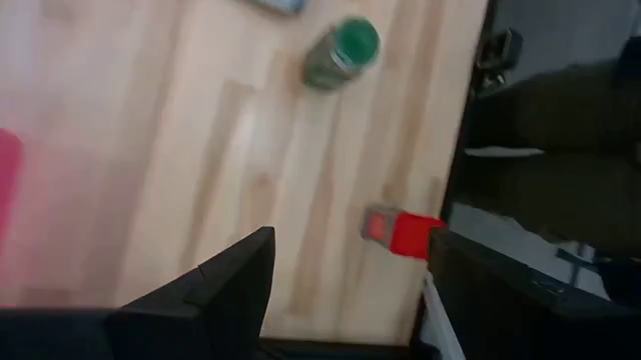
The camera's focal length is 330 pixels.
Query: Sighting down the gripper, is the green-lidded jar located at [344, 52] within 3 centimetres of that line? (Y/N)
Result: N.
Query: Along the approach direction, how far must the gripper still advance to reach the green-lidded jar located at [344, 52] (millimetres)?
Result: Around 209 millimetres.
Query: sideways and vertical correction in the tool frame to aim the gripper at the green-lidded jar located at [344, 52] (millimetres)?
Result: Right: 7 millimetres and up: 66 millimetres.
